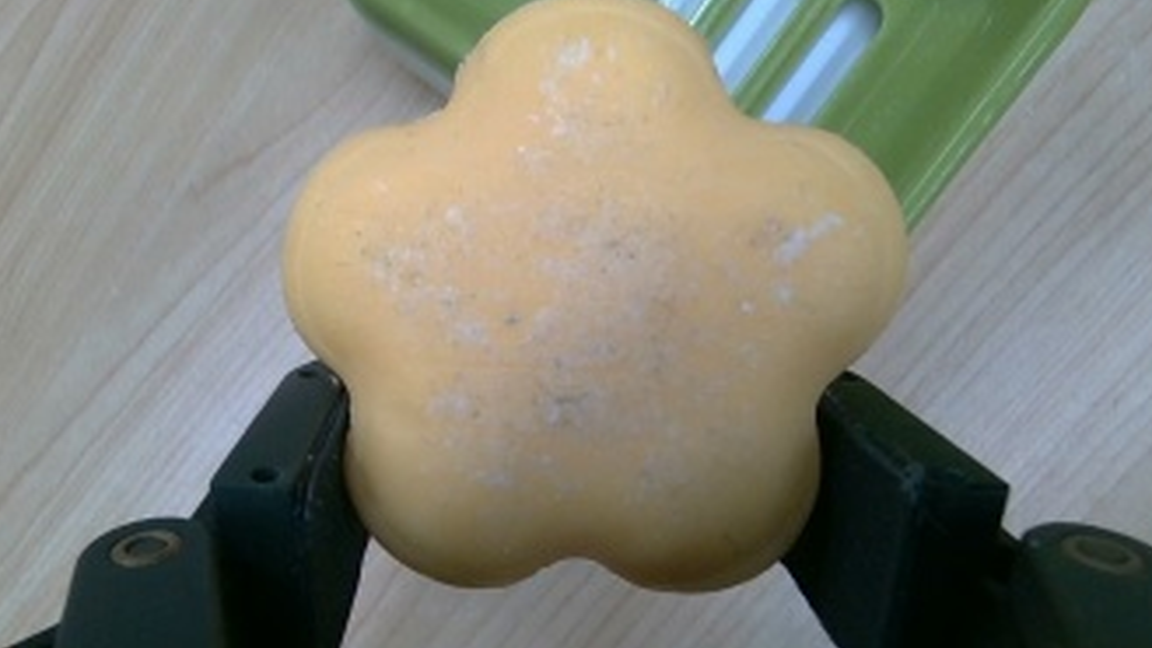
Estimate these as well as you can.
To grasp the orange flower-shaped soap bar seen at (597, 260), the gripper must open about 5 centimetres.
